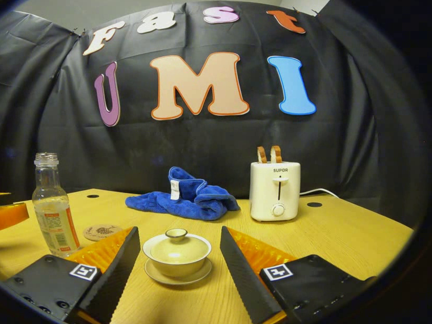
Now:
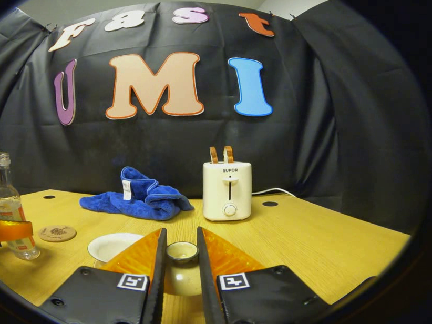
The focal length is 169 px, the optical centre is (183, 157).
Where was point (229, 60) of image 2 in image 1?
[269, 59]
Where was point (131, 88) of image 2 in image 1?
[175, 88]
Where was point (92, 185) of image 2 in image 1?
[138, 185]
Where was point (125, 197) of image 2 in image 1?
[173, 197]
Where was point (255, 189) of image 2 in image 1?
[302, 189]
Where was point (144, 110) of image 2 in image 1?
[190, 110]
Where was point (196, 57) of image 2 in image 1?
[236, 56]
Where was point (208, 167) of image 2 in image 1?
[257, 167]
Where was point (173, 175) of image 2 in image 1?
[219, 175]
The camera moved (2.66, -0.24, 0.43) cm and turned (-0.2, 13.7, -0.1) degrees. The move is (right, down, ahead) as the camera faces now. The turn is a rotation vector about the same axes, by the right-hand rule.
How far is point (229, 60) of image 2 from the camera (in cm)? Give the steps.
Same point in image 1: (269, 59)
Lens distortion: too large to triangulate
Depth by eye ≈ 61.9 cm
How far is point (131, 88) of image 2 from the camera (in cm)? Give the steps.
Same point in image 1: (175, 88)
Lens distortion: too large to triangulate
Depth by eye ≈ 61.9 cm
